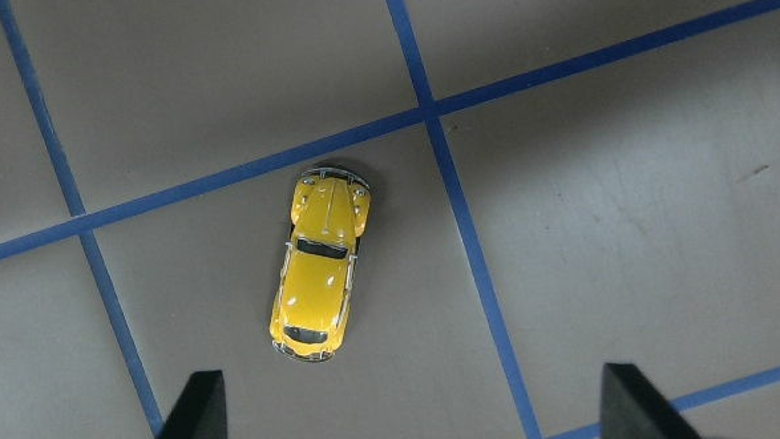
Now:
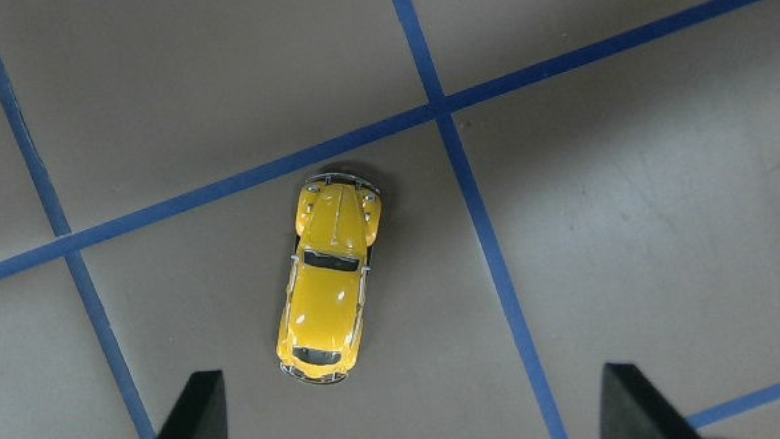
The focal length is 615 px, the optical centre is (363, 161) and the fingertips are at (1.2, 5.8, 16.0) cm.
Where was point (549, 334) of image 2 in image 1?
[523, 325]
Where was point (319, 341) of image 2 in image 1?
[309, 321]
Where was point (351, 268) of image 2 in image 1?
[340, 256]
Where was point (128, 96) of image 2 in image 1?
[141, 90]
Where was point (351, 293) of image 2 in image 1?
[339, 279]
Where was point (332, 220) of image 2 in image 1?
[325, 211]
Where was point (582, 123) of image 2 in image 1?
[560, 131]
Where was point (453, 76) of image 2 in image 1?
[443, 82]
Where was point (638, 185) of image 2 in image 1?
[611, 190]
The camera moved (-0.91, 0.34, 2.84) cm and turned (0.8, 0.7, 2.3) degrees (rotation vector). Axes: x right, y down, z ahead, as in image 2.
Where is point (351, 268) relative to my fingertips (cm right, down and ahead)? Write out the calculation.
Match in image 1: (340, 256)
Lens distortion: small
With the camera's turn undone = (340, 256) rotated by (-0.8, -0.7, -2.3) degrees = (336, 266)
Disparity in x = 336 − 351 = -15 px
Pixels from centre = 336 − 363 = -27 px
Depth = (focal length × move right − pixels from centre × move ahead) ÷ disparity = (615 × (-0.91) − (-27) × 2.84) ÷ (-15) = (-559.65 − (-76.68)) ÷ (-15) = -482.97 ÷ (-15) = 32.2 cm
Right of the camera = (x − centre x) × depth ÷ focal length = (351 − 363) × 32.2 ÷ 615 = -0.6 cm
Down from the camera = (y − centre y) × depth ÷ focal length = (268 − 161) × 32.2 ÷ 615 = 5.6 cm
Offset = (right, down, depth) − fingertips = (-0.6, 5.6, 32.2) − (1.2, 5.8, 16.0) = (-1.8, -0.2, 16.2) cm
Would the fingertips close on that exact spot? no
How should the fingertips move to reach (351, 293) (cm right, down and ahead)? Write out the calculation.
Match in image 1: (339, 279)
Lens distortion: small
With the camera's turn undone = (339, 279) rotated by (-0.8, -0.7, -2.3) degrees = (336, 289)
Disparity in x = 336 − 351 = -15 px
Pixels from centre = 336 − 363 = -27 px
Depth = (focal length × move right − pixels from centre × move ahead) ÷ disparity = (615 × (-0.91) − (-27) × 2.84) ÷ (-15) = (-559.65 − (-76.68)) ÷ (-15) = -482.97 ÷ (-15) = 32.2 cm
Right of the camera = (x − centre x) × depth ÷ focal length = (351 − 363) × 32.2 ÷ 615 = -0.6 cm
Down from the camera = (y − centre y) × depth ÷ focal length = (293 − 161) × 32.2 ÷ 615 = 6.9 cm
Offset = (right, down, depth) − fingertips = (-0.6, 6.9, 32.2) − (1.2, 5.8, 16.0) = (-1.8, 1.1, 16.2) cm
Would the fingertips close on that exact spot? no
